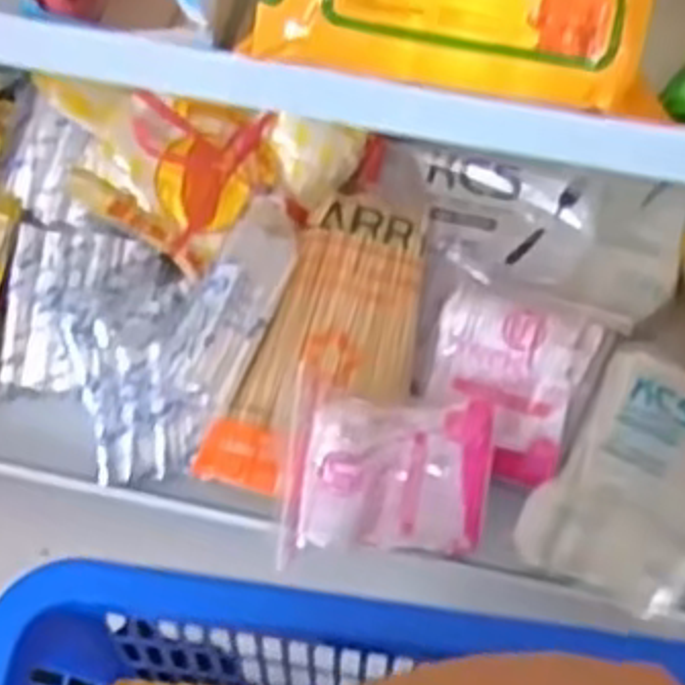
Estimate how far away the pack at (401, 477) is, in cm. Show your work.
Opposite edges: (297, 479), (490, 479)
Physical span ≈ 12.3 cm
Span in pixels = 490 - 297 = 193 px
Focal length ≈ 1210 px
Depth = focal length · physical span / span in pixels = 1210 · 12.3 / 193 = 77.1 cm
